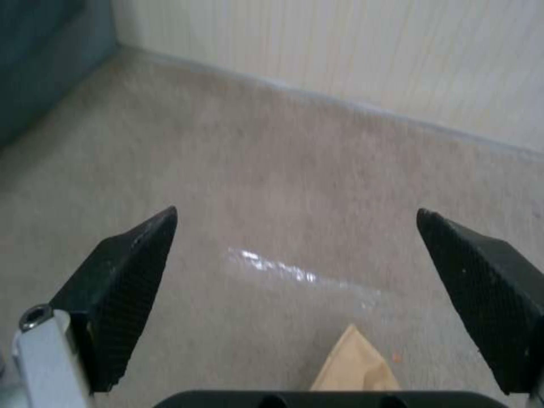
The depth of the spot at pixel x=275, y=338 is 12.2 inches.
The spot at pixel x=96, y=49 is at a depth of 24.0 inches.
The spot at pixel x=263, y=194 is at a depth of 17.2 inches.
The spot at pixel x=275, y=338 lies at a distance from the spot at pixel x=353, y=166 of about 11.5 inches.
